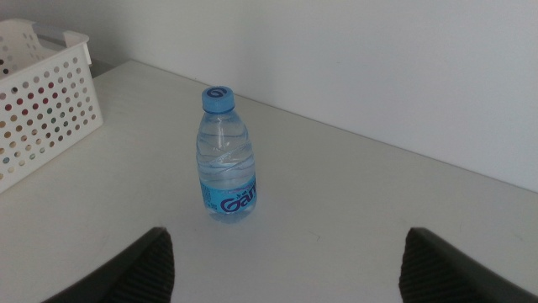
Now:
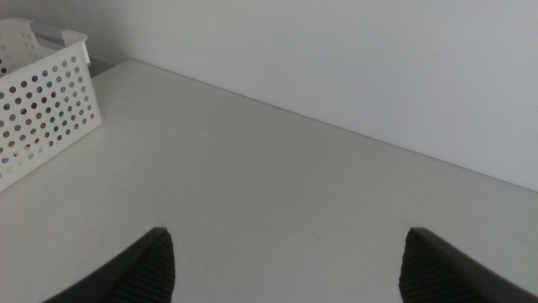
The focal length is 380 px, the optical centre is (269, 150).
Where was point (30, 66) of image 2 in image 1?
[32, 67]
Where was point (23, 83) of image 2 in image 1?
[25, 84]
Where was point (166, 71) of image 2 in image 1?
[166, 72]
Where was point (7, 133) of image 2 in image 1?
[9, 133]
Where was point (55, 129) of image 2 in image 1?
[56, 129]
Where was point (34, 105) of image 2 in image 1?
[35, 106]
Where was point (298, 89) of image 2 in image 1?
[298, 90]
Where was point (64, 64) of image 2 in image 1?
[65, 65]
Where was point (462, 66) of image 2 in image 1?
[462, 66]
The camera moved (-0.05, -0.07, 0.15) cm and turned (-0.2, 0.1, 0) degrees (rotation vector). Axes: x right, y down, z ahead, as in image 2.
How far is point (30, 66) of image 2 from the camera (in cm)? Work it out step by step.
Same point in image 1: (32, 67)
Lens distortion: small
Corrected for the turn = (32, 67) rotated by (0.2, -0.1, 0) degrees = (31, 66)
Parallax in x = 31 − 30 = 1 px, too small to triangulate
Depth by eye ≈ 46.9 cm
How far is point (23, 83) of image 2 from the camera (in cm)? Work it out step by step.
Same point in image 1: (25, 84)
Lens distortion: small
Corrected for the turn = (25, 84) rotated by (0.2, -0.1, 0) degrees = (24, 83)
Parallax in x = 24 − 23 = 1 px, too small to triangulate
Depth by eye ≈ 47.0 cm
